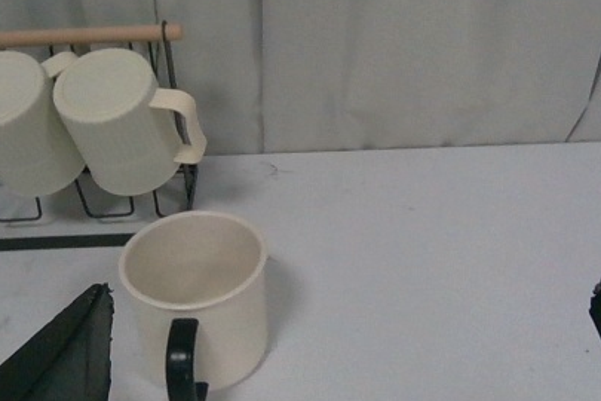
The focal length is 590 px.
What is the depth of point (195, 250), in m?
0.428
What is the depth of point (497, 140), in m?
0.640
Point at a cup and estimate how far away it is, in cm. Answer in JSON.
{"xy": [193, 266], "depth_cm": 43.7}
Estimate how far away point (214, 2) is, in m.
0.534
